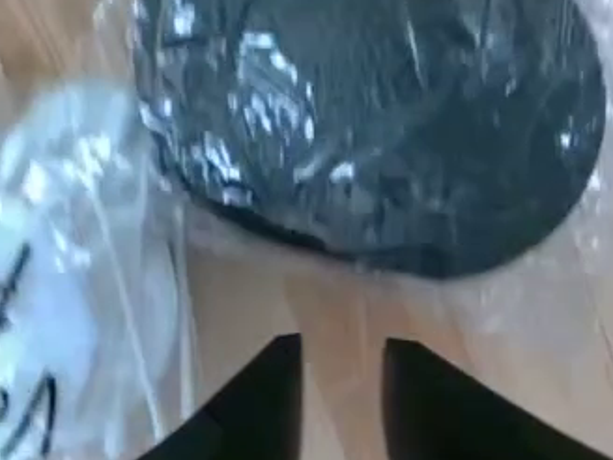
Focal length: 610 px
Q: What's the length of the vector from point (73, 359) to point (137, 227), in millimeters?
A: approx 28 millimeters
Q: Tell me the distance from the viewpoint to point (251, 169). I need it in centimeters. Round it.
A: Point (251, 169) sits about 13 centimeters away.
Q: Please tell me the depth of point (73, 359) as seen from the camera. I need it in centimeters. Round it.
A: 11 centimeters, roughly.
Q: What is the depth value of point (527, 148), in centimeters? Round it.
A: 14 centimeters, roughly.
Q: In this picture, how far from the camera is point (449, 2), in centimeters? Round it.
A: Looks like 13 centimeters.
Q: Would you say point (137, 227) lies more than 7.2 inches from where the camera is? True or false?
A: False
